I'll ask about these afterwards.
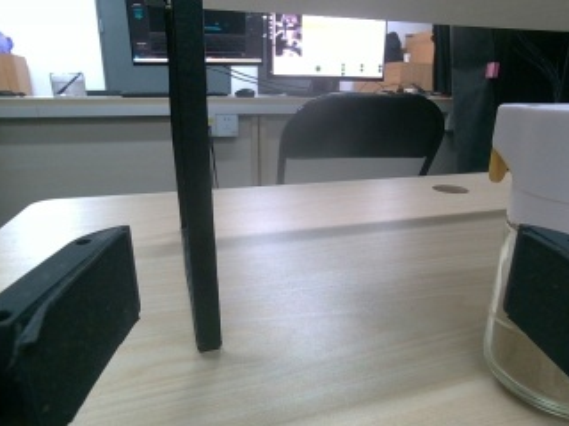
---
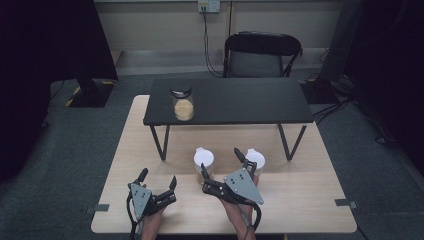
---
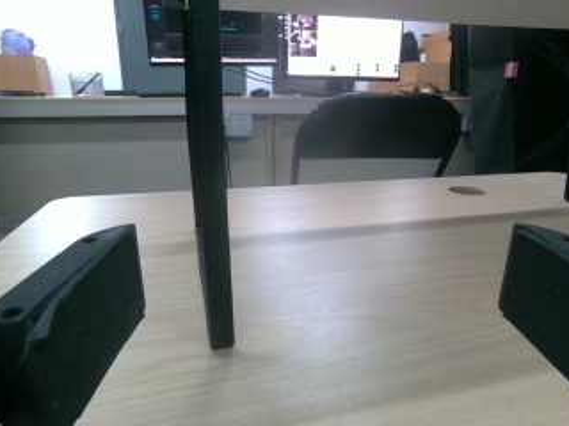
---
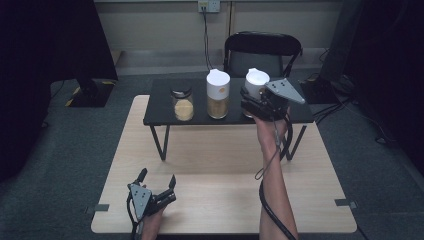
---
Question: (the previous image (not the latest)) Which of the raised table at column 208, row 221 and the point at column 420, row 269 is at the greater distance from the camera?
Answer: It would be the point at column 420, row 269.

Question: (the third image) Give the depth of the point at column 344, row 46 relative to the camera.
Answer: Around 180.8 cm.

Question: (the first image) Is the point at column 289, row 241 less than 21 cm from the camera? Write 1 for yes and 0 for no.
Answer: 0

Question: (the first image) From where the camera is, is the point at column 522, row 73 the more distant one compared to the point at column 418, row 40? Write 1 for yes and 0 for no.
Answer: 0

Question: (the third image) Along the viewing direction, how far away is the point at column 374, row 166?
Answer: The depth is 161.9 cm.

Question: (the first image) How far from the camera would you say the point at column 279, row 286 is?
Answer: 27.9 cm.

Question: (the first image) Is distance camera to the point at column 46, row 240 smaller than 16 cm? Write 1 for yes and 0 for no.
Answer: 0

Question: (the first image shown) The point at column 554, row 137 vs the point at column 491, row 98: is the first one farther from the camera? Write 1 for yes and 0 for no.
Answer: 0

